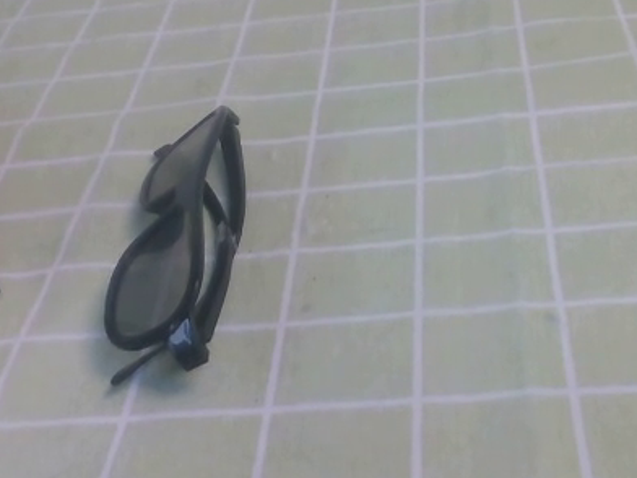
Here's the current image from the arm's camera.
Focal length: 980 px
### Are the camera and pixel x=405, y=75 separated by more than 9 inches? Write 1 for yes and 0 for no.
1

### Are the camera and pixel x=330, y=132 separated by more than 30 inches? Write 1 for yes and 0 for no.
0

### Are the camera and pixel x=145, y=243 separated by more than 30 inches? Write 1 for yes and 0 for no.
0

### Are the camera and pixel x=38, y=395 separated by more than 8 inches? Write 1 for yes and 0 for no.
1

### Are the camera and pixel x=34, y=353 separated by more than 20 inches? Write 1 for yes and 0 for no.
0

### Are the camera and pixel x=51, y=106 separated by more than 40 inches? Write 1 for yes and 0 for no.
0

